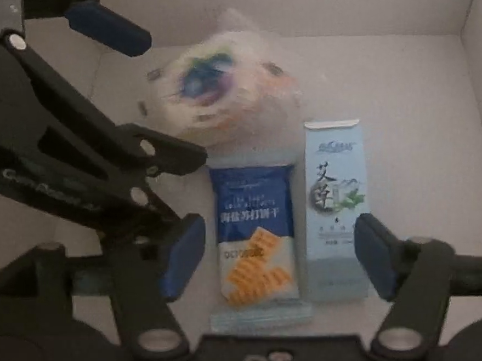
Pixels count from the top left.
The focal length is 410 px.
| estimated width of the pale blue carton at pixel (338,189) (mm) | 29 |
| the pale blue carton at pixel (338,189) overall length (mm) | 92 |
